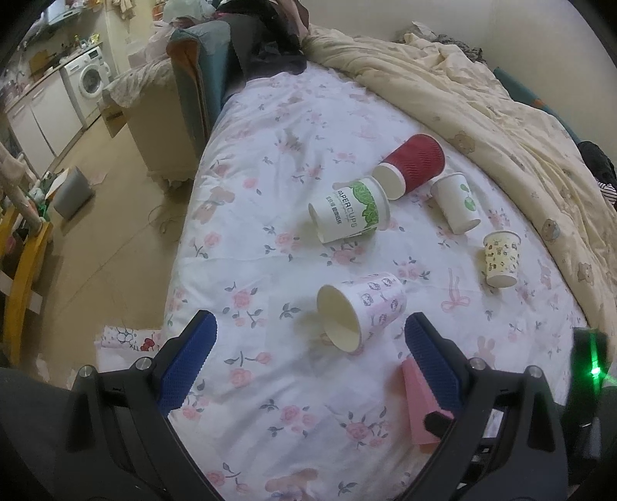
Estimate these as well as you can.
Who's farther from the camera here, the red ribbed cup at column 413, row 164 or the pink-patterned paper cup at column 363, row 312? red ribbed cup
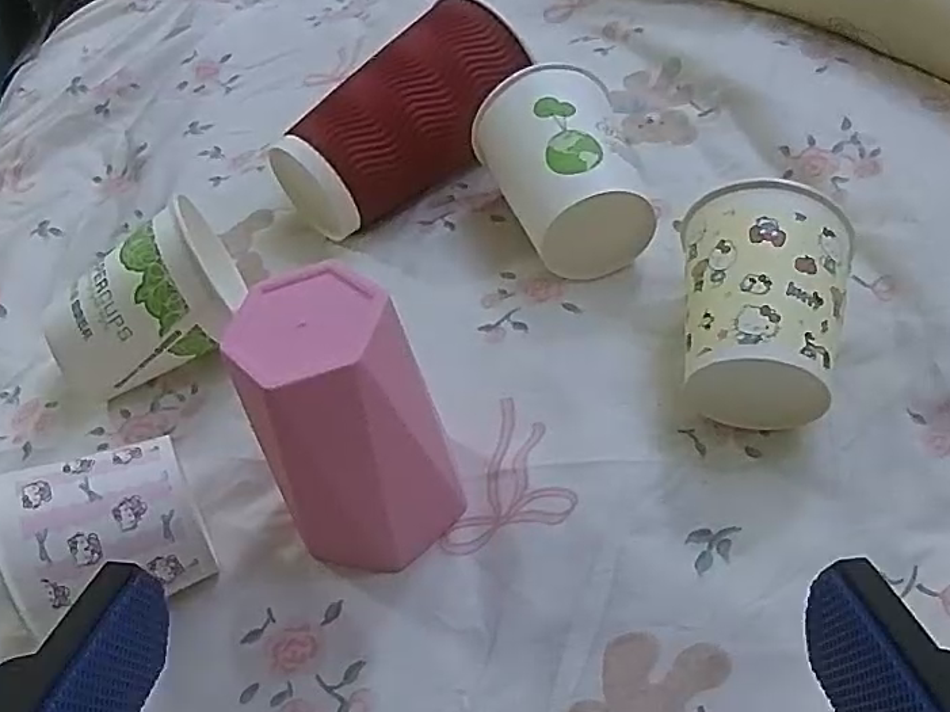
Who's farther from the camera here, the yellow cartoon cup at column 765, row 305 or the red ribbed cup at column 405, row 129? red ribbed cup
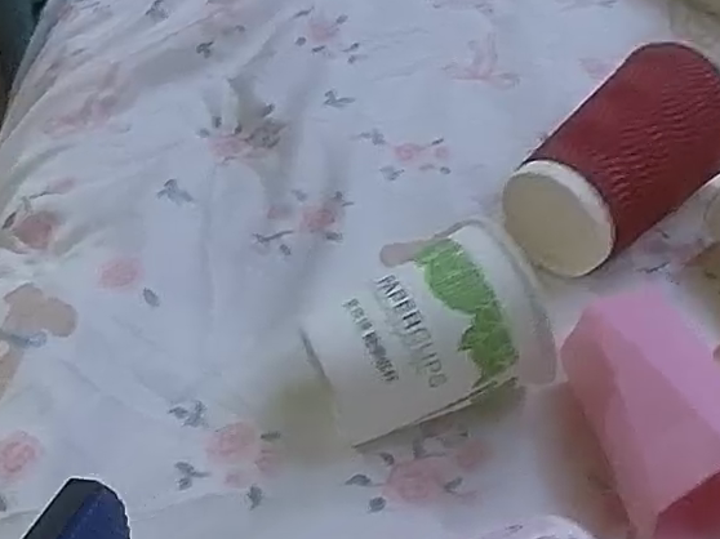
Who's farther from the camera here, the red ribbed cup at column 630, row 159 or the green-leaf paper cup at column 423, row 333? red ribbed cup
